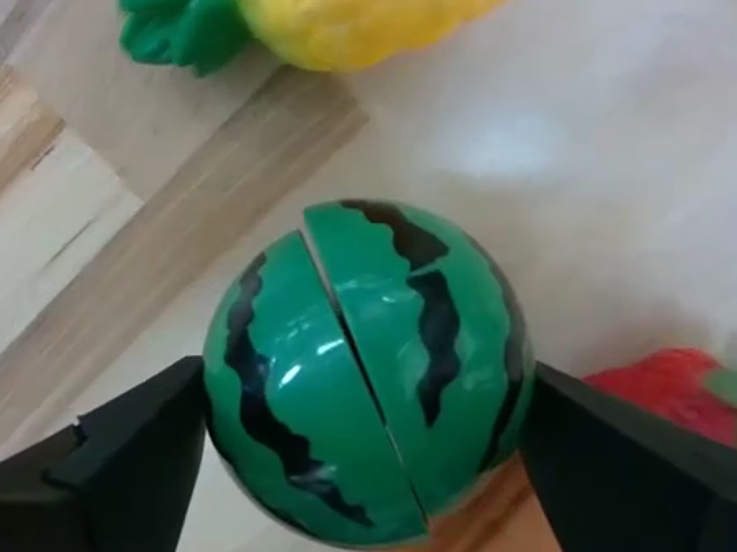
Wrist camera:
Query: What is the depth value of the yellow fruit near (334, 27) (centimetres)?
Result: 8.4 centimetres
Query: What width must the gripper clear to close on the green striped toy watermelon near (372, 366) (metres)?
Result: 0.055 metres
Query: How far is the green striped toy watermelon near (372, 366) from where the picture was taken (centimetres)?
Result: 7.7 centimetres
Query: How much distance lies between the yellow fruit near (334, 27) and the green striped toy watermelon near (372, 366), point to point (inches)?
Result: 2.1 inches
